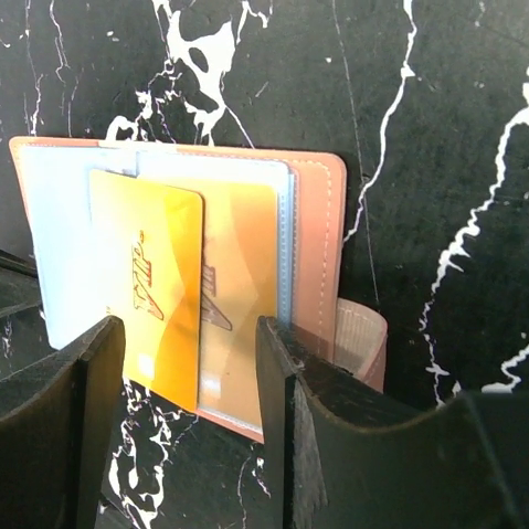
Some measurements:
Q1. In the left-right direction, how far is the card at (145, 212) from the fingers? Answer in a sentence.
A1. Centering the tool tip on the card at (145, 212) calls for a sideways translation of 1.5 cm to the left.

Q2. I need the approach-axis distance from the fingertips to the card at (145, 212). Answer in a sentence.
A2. In the pointing direction, the distance still to close between the jaws and the card at (145, 212) is 4.0 cm.

